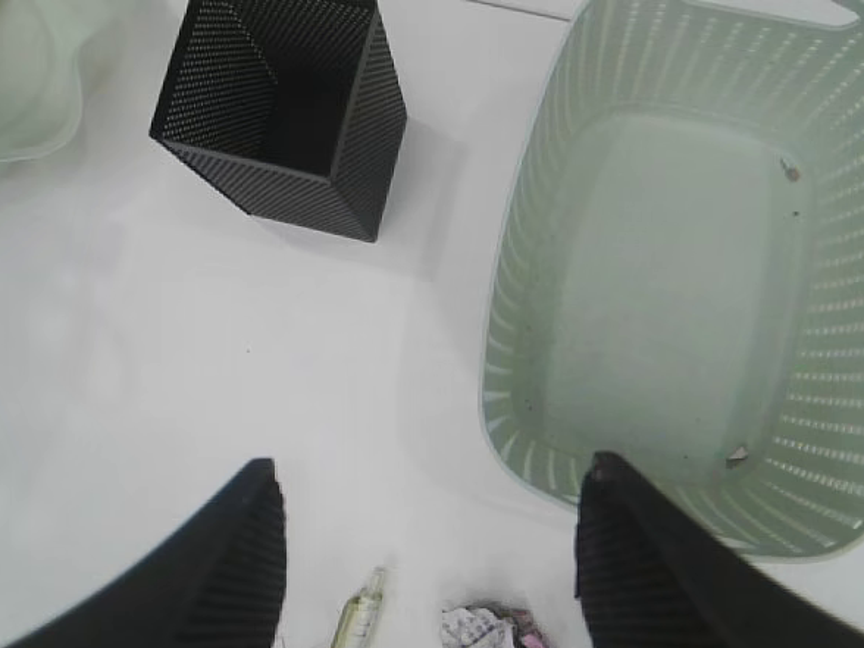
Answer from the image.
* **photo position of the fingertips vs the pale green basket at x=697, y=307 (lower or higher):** Lower.
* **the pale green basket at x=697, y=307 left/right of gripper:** Right.
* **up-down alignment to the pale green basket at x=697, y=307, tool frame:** 0.065 m down.
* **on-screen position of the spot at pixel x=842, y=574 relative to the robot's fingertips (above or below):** Below.
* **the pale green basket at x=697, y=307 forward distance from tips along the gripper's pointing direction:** 0.219 m.
